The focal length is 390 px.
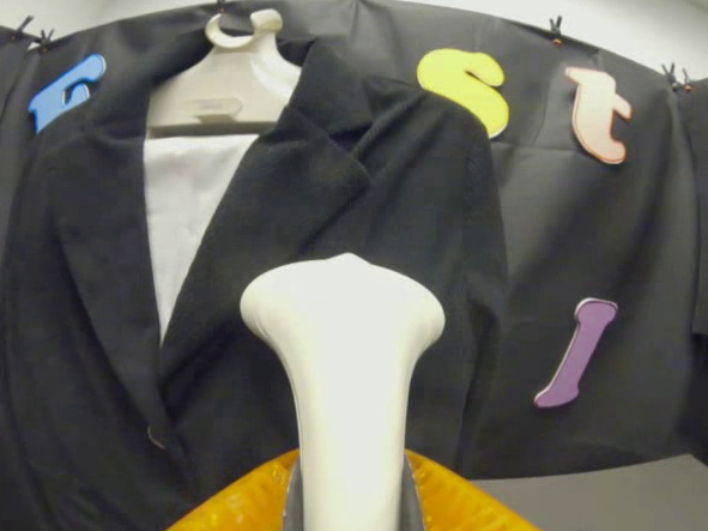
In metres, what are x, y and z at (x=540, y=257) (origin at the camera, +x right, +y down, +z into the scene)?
(0.356, -0.026, 0.692)

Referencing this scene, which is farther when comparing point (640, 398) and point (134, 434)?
point (640, 398)

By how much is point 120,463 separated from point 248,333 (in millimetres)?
159

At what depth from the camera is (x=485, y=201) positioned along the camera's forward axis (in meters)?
0.26

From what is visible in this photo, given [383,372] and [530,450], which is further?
[530,450]

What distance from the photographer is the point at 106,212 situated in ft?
0.74

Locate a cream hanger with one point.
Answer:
(229, 83)

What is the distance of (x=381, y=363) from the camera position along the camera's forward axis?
0.429ft

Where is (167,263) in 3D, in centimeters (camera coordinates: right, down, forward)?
(-12.2, -0.4, 23.6)

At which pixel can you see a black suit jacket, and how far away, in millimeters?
(253, 257), 218 millimeters

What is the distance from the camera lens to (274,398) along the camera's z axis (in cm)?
22.3

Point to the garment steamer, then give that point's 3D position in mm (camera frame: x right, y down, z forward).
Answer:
[348,423], at (-2, 57, 115)

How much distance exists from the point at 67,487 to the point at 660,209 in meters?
1.15

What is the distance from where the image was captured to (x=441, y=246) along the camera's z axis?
24.6 cm

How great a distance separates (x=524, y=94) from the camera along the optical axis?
68.8 cm

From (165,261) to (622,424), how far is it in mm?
1048

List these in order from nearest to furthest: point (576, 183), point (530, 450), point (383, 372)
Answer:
1. point (383, 372)
2. point (576, 183)
3. point (530, 450)

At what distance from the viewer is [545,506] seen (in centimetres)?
37.0

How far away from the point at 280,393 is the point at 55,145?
27.6 cm

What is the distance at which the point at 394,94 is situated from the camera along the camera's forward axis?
0.899ft
